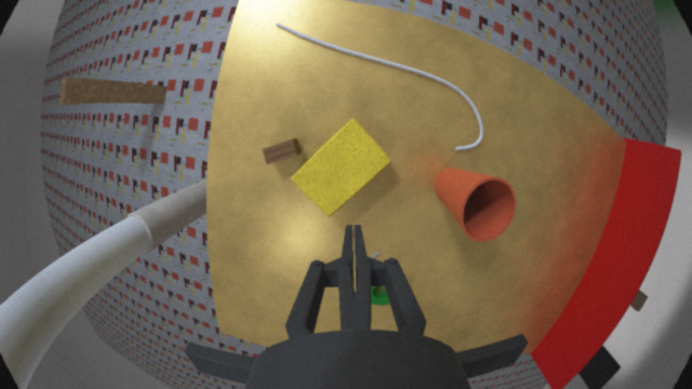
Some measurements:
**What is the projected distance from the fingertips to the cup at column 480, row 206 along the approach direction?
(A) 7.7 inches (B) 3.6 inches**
(B)

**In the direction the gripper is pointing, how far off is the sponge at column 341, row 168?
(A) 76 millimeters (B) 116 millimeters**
(B)

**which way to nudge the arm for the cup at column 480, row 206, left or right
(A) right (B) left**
(A)

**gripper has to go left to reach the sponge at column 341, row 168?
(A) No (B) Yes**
(B)

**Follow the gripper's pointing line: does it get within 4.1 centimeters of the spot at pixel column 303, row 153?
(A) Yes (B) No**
(B)

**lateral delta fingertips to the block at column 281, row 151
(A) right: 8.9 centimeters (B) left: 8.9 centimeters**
(B)

